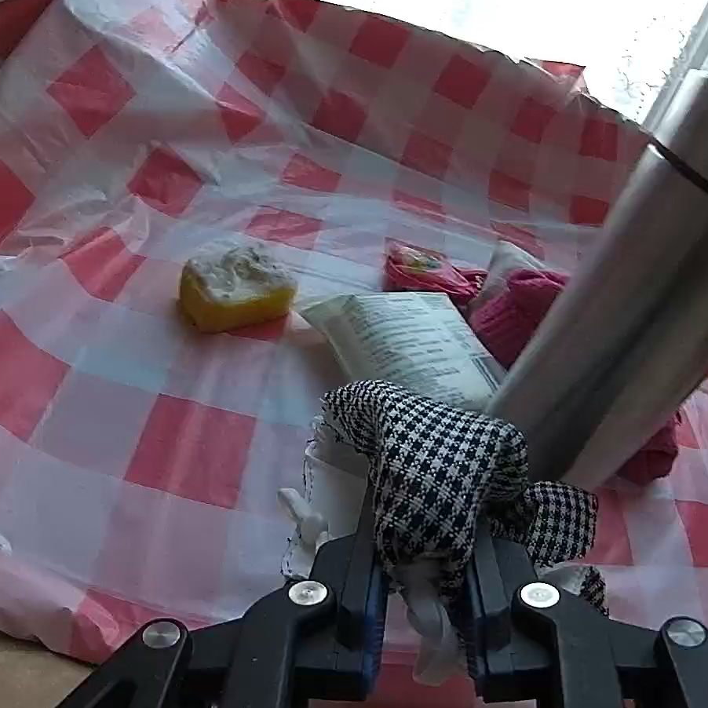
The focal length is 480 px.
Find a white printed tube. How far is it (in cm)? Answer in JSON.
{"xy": [412, 337], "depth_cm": 25.7}
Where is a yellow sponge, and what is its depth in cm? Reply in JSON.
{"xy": [239, 290], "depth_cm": 26.4}
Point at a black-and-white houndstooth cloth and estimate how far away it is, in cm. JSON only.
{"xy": [447, 462], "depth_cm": 9.6}
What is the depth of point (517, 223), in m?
0.527
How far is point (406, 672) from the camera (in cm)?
17.5
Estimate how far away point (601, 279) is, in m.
0.146
